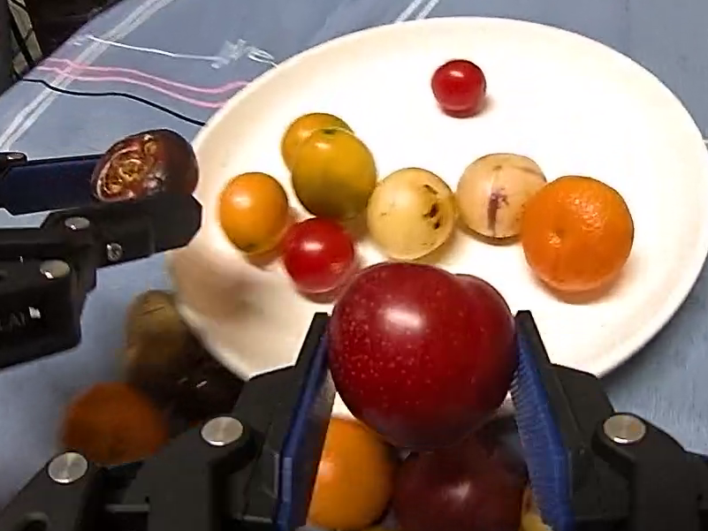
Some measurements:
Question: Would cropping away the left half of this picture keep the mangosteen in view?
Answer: No.

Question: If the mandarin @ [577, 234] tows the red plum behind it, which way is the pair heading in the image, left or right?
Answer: Right.

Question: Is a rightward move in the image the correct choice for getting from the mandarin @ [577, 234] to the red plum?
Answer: No.

